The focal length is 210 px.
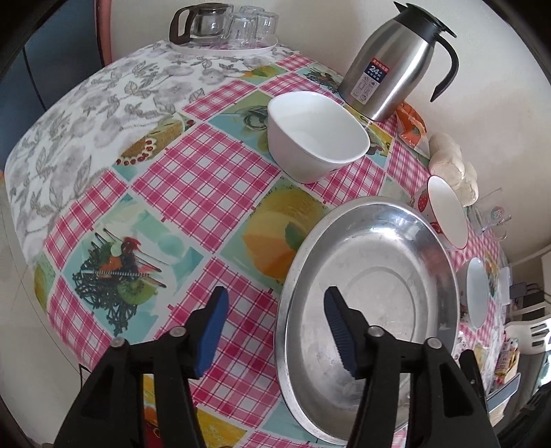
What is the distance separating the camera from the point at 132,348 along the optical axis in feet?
0.202

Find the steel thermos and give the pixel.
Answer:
[396, 65]

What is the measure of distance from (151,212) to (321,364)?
214mm

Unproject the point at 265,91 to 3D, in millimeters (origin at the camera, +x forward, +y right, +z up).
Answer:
(288, -15, 240)

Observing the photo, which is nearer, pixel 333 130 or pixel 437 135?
pixel 333 130

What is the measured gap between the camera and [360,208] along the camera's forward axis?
0.557 ft

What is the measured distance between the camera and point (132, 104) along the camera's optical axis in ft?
0.731

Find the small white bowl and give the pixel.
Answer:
[316, 134]

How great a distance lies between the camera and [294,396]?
110 mm

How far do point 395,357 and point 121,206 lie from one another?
0.247m

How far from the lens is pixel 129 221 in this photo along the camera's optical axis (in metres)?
0.176

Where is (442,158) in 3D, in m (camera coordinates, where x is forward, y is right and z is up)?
(0.296, 0.328, 0.154)

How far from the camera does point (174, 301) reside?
0.165 metres

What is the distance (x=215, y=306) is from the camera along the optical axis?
0.301 feet

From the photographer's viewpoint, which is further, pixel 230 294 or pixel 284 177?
pixel 284 177

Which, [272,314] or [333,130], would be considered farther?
[333,130]

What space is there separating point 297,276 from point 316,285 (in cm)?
4.3

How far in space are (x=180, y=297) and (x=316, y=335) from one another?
122mm

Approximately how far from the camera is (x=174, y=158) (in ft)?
0.691
